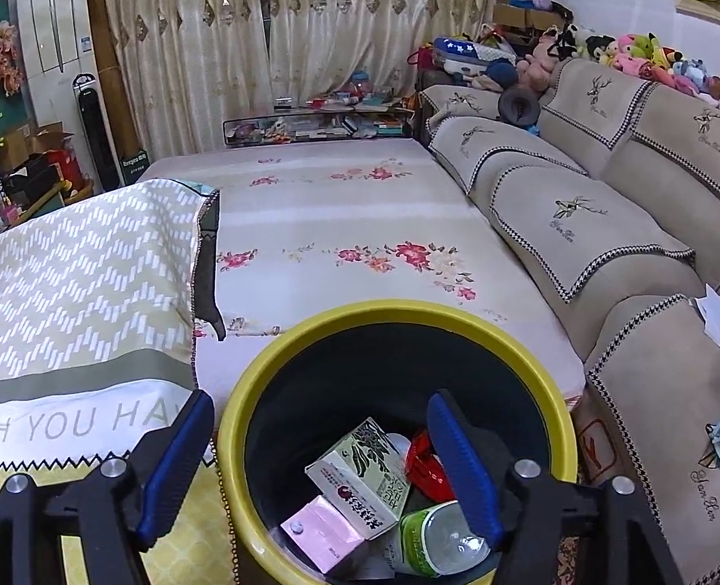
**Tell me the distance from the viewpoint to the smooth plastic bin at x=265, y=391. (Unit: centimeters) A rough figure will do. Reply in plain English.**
24 centimeters.

